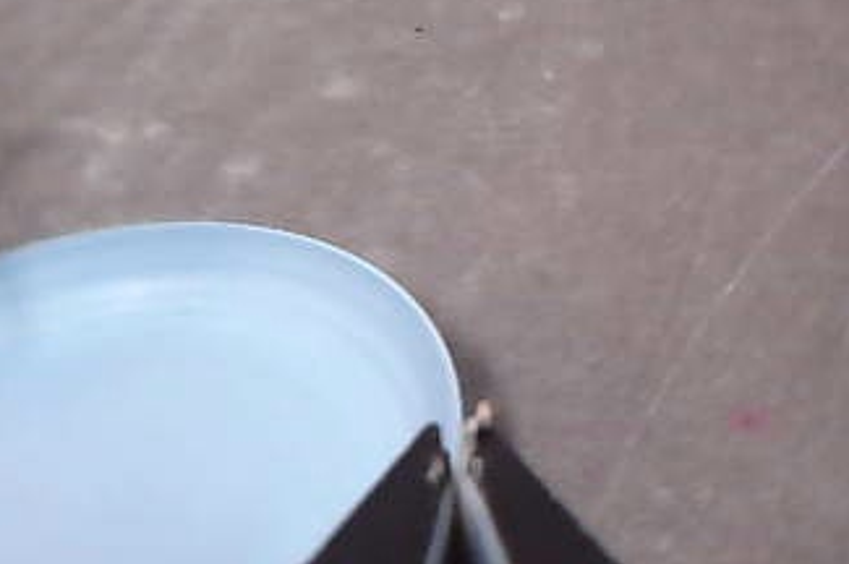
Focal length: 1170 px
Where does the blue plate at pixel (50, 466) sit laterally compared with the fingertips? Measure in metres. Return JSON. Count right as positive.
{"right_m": -0.107}

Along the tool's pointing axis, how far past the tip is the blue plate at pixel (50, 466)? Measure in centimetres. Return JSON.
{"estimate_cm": 15.3}

